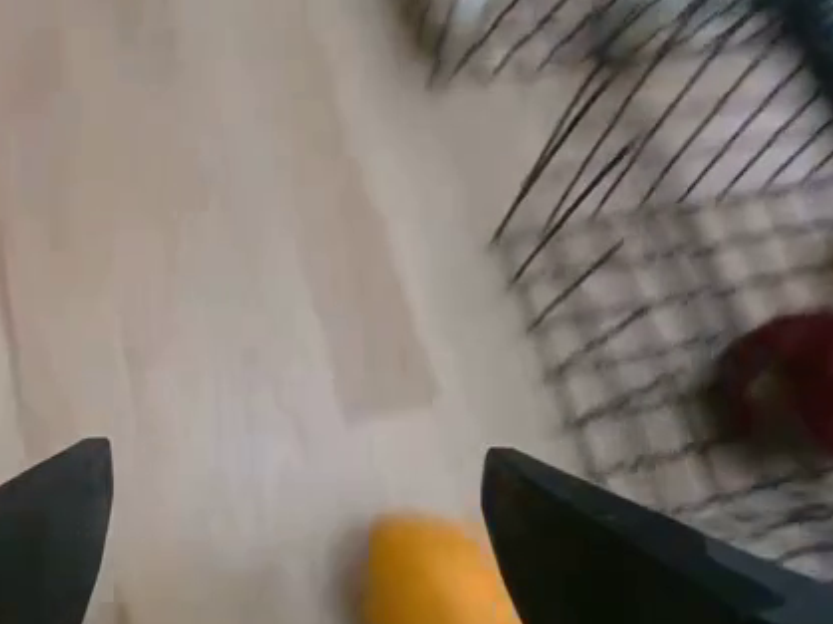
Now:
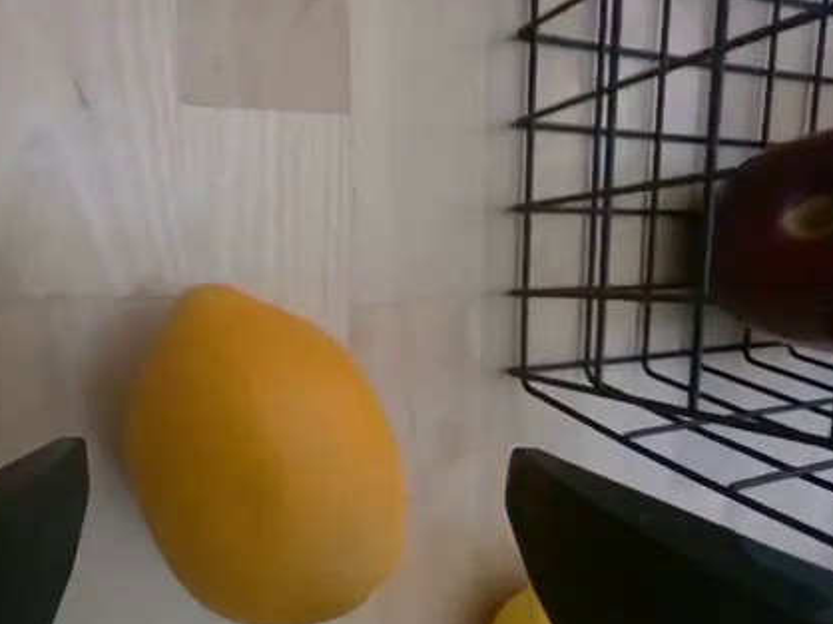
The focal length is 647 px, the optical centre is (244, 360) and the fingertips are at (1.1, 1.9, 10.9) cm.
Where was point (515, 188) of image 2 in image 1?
[563, 413]
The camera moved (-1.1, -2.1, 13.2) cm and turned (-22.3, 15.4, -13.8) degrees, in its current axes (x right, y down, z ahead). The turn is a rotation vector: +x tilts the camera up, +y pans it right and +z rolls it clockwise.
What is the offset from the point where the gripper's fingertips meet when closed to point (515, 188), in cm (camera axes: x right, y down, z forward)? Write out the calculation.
Match in image 1: (563, 413)
Lens distortion: small
With the camera's turn undone = (563, 413) rotated by (22.3, -15.4, 13.8) degrees = (382, 214)
Disparity in x = 382 - 515 = -133 px
Pixels from centre = 382 - 244 = 138 px
Depth = (focal length * move right - pixels from centre * move ahead) / disparity = (647 * (-1.1) - 138 * 13.2) / (-133) = (-711.7 - 1821.6) / (-133) = -2533.3 / (-133) = 19.0 cm
Right of the camera = (x - centre x) * depth / focal length = (515 - 244) * 19.0 / 647 = 8.0 cm
Down from the camera = (y - centre y) * depth / focal length = (188 - 360) * 19.0 / 647 = -5.1 cm
From the fingertips = (right, down, depth) - fingertips = (8.0, -5.1, 19.0) - (1.1, 1.9, 10.9) = (6.9, -7.0, 8.1) cm
If I closed now, would that point be between the fingertips? no
